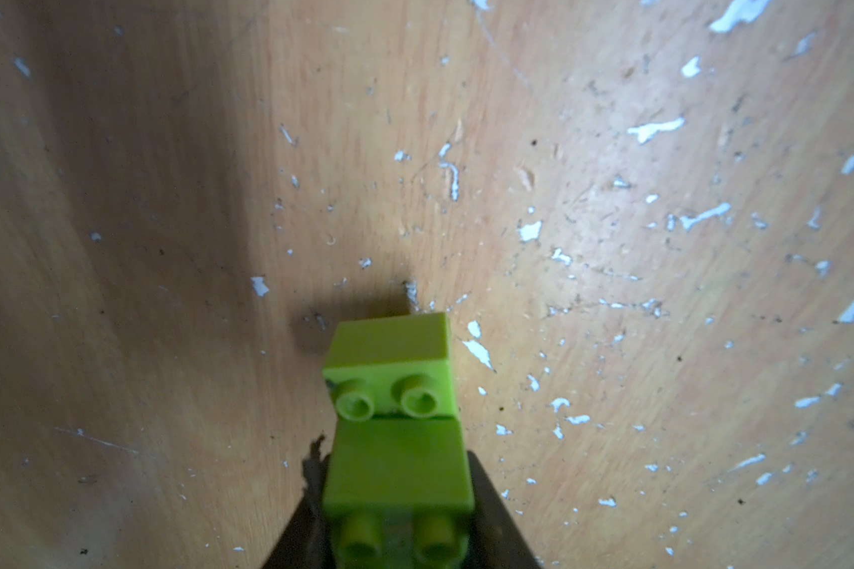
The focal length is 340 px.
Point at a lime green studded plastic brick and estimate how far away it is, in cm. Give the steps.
Location: (386, 374)
Endpoints: (323, 374), (450, 365)
Size in pixels = √((450 − 323)² + (374 − 365)²) = 127 px
Real size ≈ 3.0 cm
Depth = focal length × real size / size in pixels = 340 × 3.0 / 127 = 8.0 cm
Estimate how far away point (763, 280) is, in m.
0.100
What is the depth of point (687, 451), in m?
0.135
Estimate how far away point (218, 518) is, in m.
0.186
